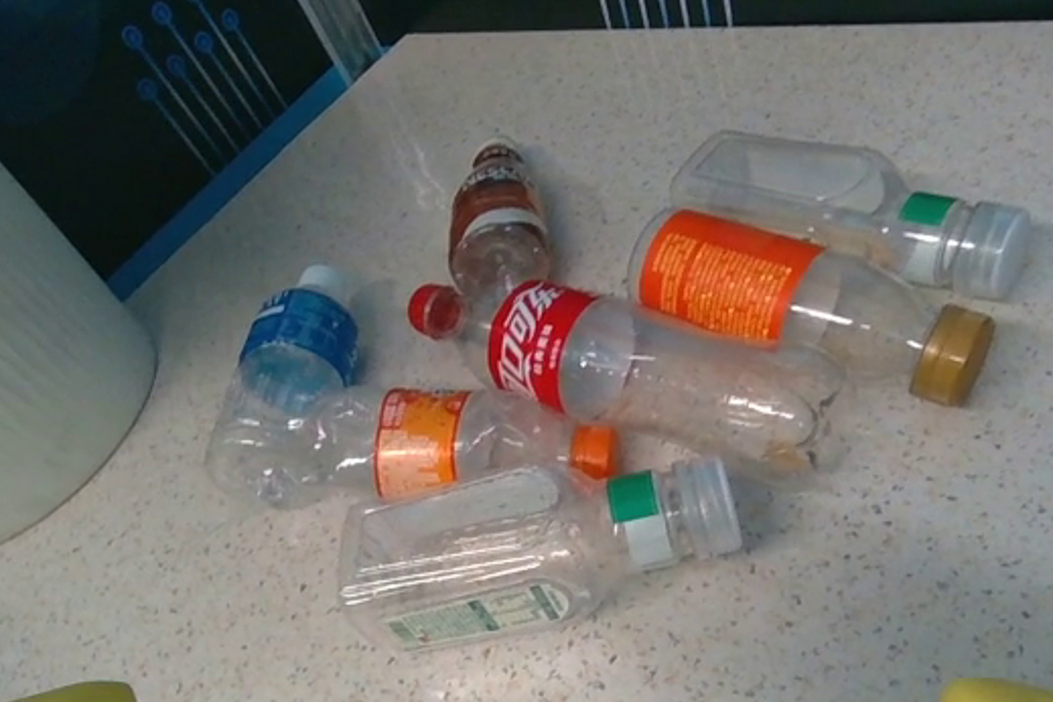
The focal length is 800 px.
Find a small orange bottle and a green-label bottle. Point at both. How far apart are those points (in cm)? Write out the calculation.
Small orange bottle: at (420, 439), depth ≈ 36.5 cm
Green-label bottle: at (847, 201), depth ≈ 36.2 cm
Gap in the image plane ≈ 22.4 cm
Depth gap = 36.5 − 36.2 = 0.3 cm
Straight-line distance = √(gap in the image plane² + depth gap²) = √(22.4² + 0.3²) = 22.4 cm
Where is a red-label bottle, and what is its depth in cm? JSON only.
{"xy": [563, 337], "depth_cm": 36.4}
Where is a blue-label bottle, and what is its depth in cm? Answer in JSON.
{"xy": [297, 349], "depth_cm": 44.1}
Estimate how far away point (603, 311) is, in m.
0.364
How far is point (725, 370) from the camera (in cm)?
33.3
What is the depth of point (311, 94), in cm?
83.6
